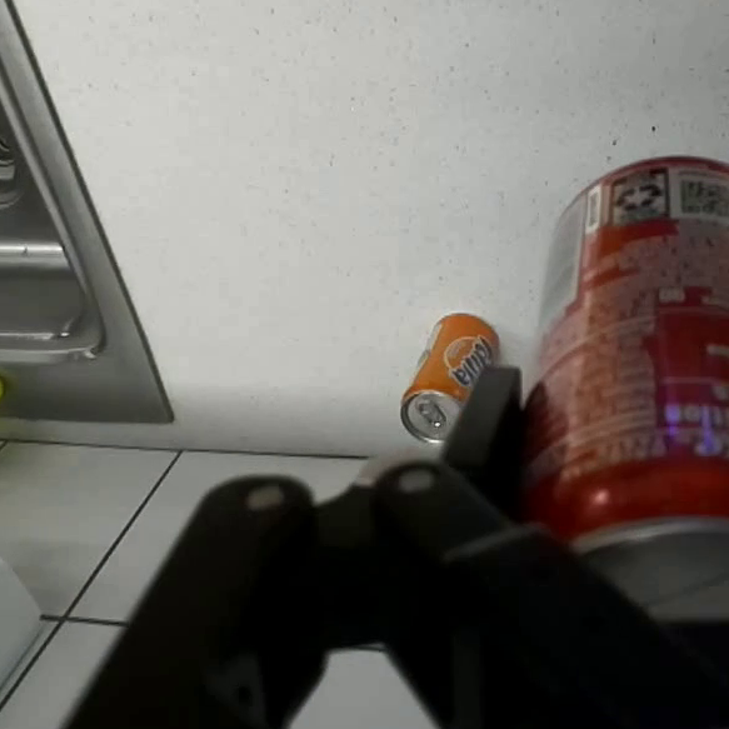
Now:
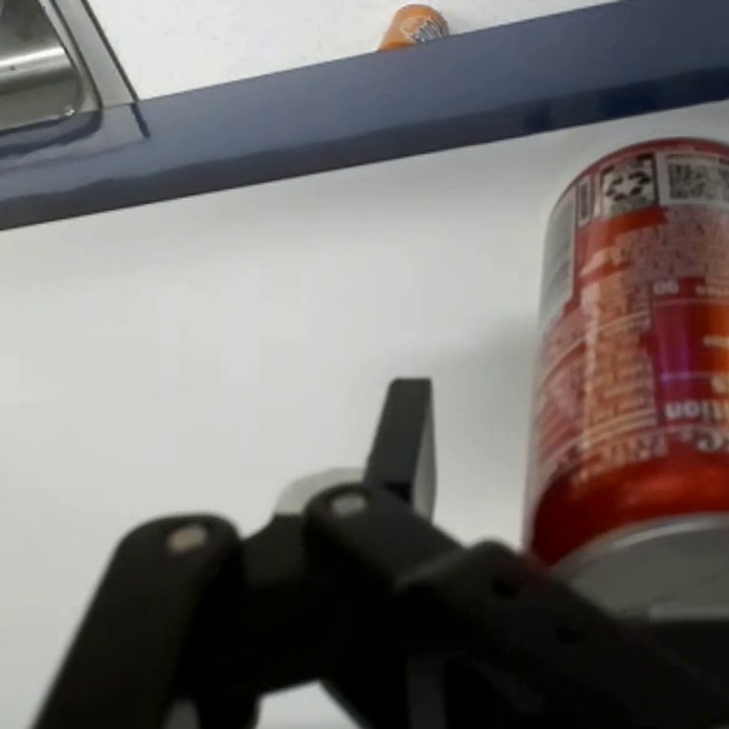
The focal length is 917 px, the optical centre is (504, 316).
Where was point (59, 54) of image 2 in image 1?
[75, 251]
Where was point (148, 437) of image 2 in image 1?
out of view
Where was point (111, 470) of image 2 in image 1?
out of view
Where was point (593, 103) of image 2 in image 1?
out of view
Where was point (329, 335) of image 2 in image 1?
out of view
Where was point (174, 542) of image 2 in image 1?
on the gripper
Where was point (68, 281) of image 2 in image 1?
out of view
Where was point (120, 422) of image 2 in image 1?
out of view
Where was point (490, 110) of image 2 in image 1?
out of view
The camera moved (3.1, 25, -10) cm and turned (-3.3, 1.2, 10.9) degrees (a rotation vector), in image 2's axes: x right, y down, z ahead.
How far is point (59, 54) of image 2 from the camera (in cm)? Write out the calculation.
In image 1: (75, 251)
Lens distortion: small
Without the rotation = (75, 251) rotated by (3.3, -1.2, -10.9) degrees = (40, 283)
Parallax in y = 283 - 54 = 229 px
Pixels from centre = 283 - 316 = -33 px
Depth = (focal length * move down - pixels from centre * move ahead) / parallax = (917 * 25 - (-33) * (-10)) / 229 = (22925 - 330) / 229 = 22595 / 229 = 98.7 cm
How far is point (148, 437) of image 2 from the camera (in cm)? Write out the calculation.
In image 1: out of view, so can't triangulate
Depth by eye ≈ 26.2 cm
